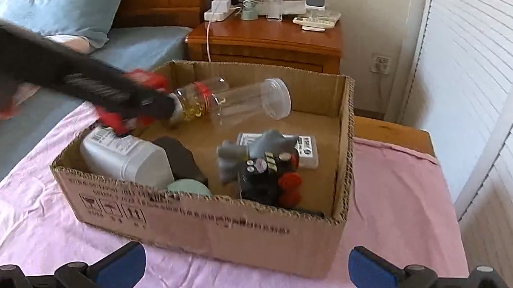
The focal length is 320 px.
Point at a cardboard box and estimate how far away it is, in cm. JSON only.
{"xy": [219, 226], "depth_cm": 22.5}
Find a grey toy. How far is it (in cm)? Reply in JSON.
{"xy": [231, 155], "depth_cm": 27.6}
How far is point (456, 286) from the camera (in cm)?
7.4
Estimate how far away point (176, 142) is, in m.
0.335
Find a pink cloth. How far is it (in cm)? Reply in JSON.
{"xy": [401, 216], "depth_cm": 29.4}
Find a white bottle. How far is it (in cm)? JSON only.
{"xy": [125, 159], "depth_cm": 25.0}
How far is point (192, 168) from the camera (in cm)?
31.0
